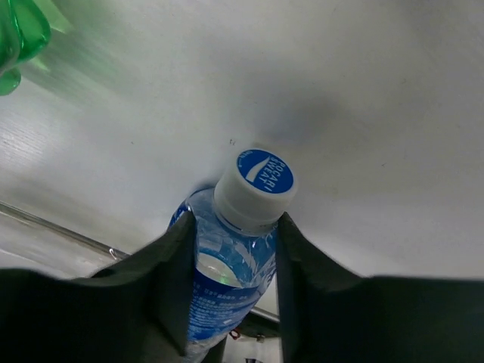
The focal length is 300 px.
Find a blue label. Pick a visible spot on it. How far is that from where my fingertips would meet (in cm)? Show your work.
Where the fingertips would meet: at (237, 217), depth ≈ 14.9 cm
Blue label: at (261, 168), depth ≈ 12.2 cm
Ahead = object depth - fingertip depth = 12.2 - 14.9 = -2.7 cm
Right of the fingertips ≈ 1.1 cm
Down from the fingertips ≈ -2.4 cm
Distance = sqrt(ahead^2 + right^2 + down^2) = sqrt((-2.7)^2 + 1.1^2 + (-2.4)^2) = 3.8 cm
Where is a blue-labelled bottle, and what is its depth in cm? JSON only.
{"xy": [237, 213], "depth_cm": 12.2}
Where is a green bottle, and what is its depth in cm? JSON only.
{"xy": [24, 26], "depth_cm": 9.5}
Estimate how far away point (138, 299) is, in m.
0.060
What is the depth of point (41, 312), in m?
0.038
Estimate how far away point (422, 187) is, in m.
0.134
